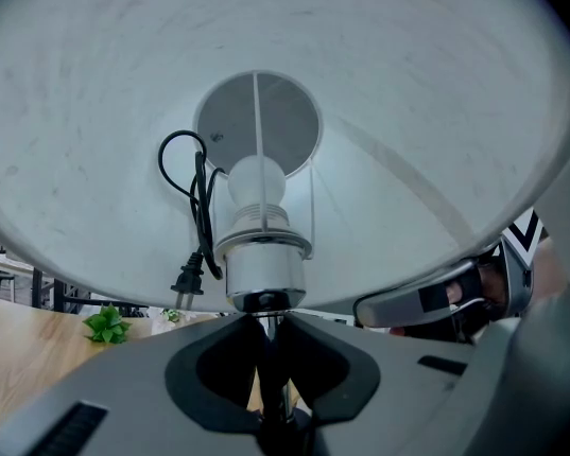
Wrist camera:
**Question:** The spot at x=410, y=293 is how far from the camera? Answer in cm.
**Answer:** 9.5 centimeters

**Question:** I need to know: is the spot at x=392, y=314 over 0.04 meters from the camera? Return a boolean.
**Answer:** true

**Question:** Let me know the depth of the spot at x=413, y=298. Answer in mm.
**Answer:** 93 millimeters

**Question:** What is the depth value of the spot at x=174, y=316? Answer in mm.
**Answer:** 467 millimeters

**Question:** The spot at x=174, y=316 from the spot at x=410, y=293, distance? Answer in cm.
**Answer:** 68.3 centimeters

